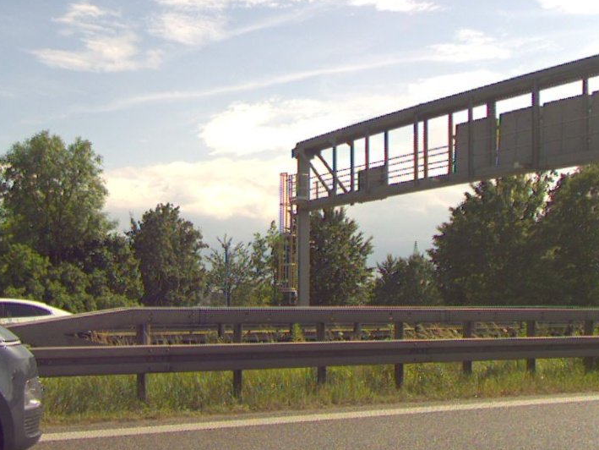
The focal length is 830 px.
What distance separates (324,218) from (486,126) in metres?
24.4

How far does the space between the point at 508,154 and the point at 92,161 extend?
59.4 ft

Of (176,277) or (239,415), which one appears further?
(176,277)

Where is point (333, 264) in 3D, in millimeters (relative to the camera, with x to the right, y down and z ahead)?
(1952, 2397, 52972)

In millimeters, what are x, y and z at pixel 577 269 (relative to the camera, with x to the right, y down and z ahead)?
(15878, 2583, 52313)

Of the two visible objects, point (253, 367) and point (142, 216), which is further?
point (142, 216)

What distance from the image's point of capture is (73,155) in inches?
1438

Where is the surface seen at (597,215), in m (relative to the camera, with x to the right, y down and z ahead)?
(16.66, -0.41, 51.54)

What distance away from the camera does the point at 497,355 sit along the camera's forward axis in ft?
44.2

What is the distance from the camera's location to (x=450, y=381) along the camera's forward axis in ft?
39.1

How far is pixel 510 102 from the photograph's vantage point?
96.9 ft

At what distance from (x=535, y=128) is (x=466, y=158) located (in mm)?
2589

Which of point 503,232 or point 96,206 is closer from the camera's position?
point 96,206

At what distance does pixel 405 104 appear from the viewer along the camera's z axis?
32348 millimetres

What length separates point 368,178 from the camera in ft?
114

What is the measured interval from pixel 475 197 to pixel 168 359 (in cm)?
4276

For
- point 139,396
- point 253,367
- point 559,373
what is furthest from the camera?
point 559,373

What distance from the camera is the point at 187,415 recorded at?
338 inches

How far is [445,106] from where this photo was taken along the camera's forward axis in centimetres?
3157

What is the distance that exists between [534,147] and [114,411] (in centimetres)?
2235

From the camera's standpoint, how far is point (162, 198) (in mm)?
50118

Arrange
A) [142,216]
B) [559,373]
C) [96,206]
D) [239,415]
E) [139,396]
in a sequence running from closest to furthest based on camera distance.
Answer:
[239,415] < [139,396] < [559,373] < [96,206] < [142,216]

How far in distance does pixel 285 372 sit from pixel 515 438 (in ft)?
13.2
